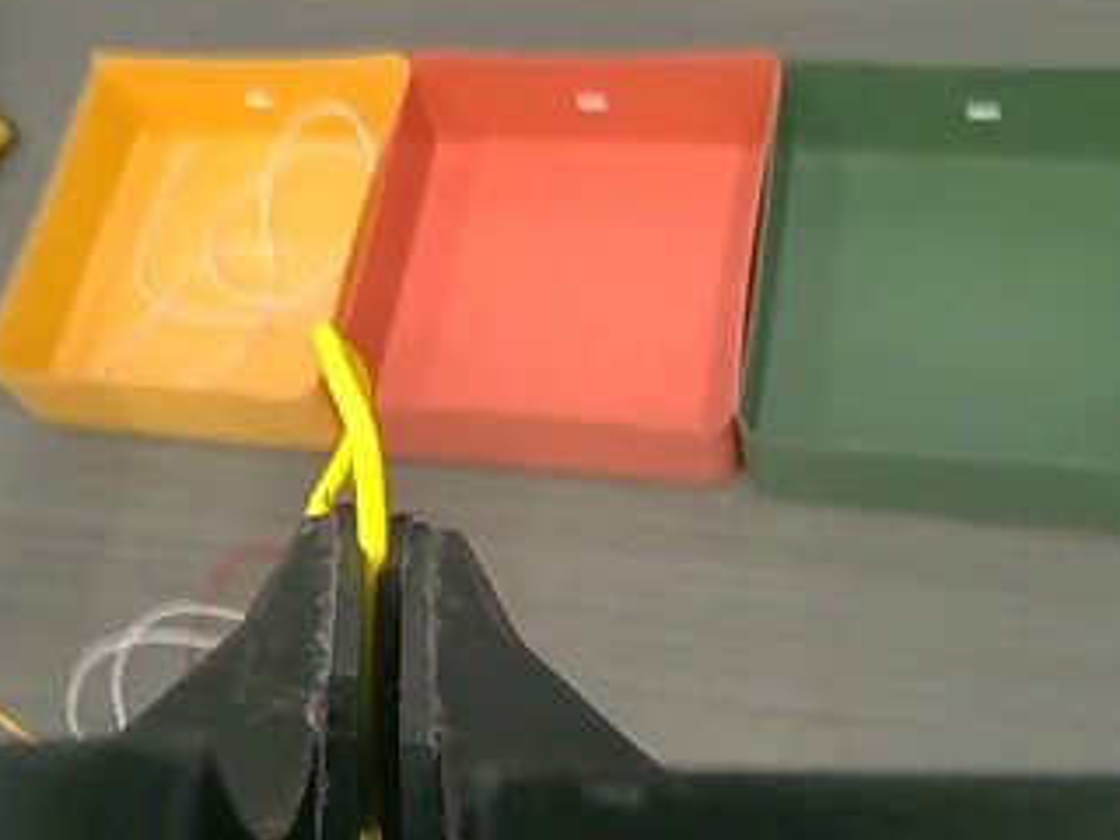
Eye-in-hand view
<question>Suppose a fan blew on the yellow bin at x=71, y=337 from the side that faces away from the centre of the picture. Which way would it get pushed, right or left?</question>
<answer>right</answer>
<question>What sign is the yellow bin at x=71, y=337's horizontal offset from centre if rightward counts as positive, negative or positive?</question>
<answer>negative</answer>
